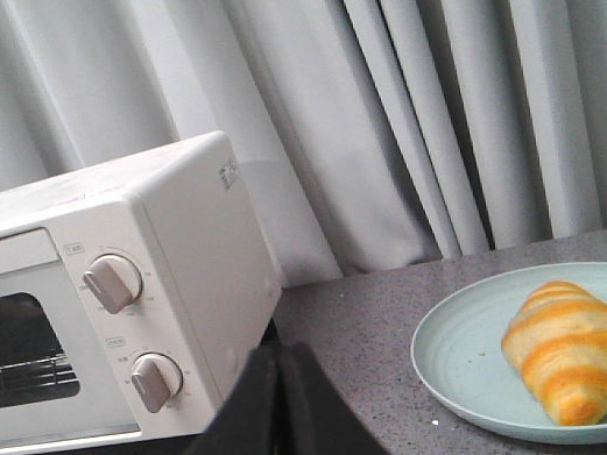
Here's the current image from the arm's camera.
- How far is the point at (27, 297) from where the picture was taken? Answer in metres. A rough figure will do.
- I'd say 0.40 m.
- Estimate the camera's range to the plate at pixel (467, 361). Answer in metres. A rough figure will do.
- 0.43 m, roughly.
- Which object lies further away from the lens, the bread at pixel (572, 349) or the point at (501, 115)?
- The point at (501, 115) is the farther one.
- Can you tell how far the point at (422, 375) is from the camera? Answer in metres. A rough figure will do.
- About 0.40 m from the camera.
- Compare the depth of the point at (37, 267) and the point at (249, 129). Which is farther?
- The point at (249, 129) is deeper.
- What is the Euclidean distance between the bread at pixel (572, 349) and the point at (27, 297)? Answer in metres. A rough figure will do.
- Close to 0.36 m.
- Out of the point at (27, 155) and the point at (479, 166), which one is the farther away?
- I'd go with the point at (27, 155).
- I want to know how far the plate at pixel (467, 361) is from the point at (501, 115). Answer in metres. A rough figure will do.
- ~0.25 m
